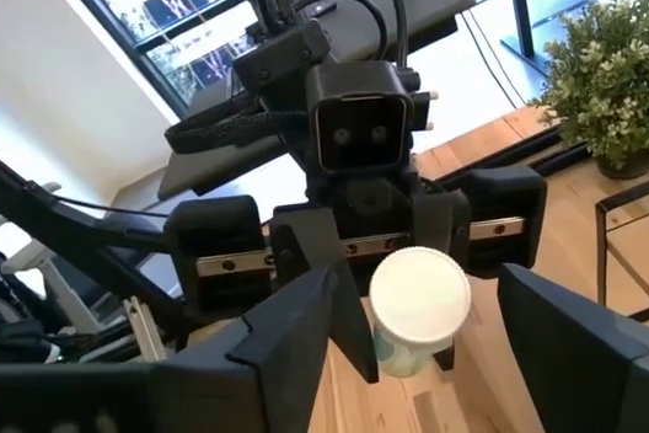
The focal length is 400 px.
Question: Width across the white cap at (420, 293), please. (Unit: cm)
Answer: Probably around 2.7 centimetres.

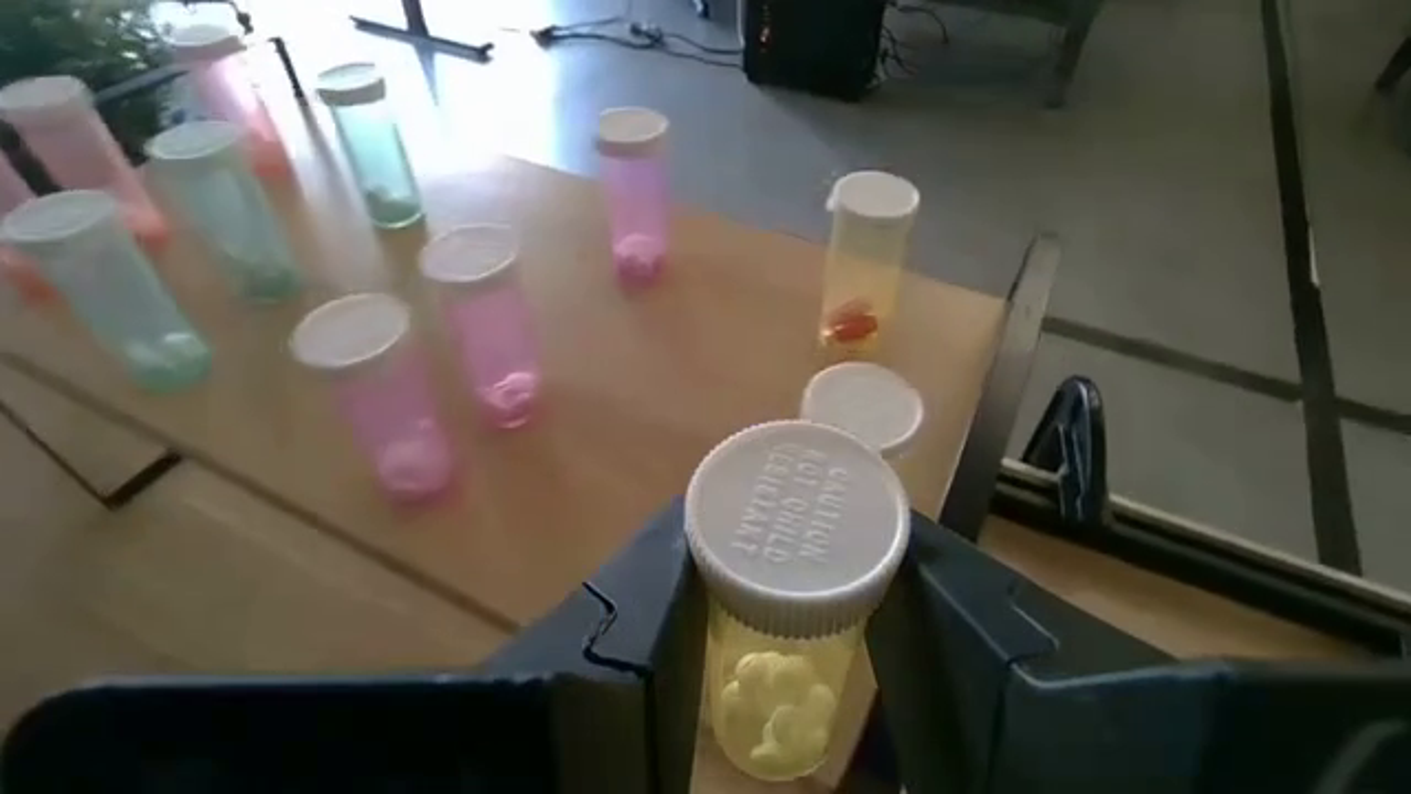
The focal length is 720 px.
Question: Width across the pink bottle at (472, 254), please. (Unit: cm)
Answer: Probably around 2.3 centimetres.

